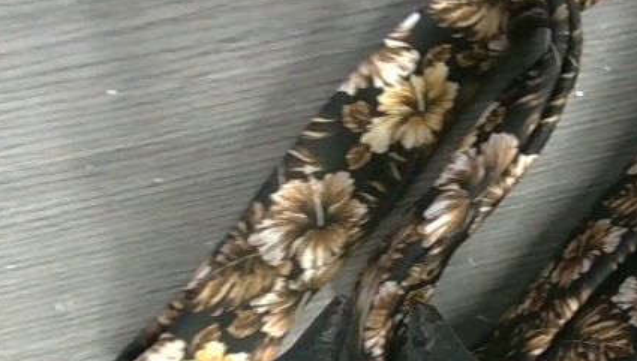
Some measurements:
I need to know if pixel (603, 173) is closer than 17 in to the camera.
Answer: yes
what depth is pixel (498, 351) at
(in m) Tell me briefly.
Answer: Relative to the camera, pixel (498, 351) sits at a depth of 0.187 m.
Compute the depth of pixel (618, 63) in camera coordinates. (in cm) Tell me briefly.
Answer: Pixel (618, 63) lies at roughly 19.7 cm from the camera.
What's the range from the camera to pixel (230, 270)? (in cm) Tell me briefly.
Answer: Looking through the camera, pixel (230, 270) is about 17.5 cm away.
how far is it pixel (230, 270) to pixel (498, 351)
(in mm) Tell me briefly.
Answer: As the crow flies, pixel (230, 270) to pixel (498, 351) is 83 mm.
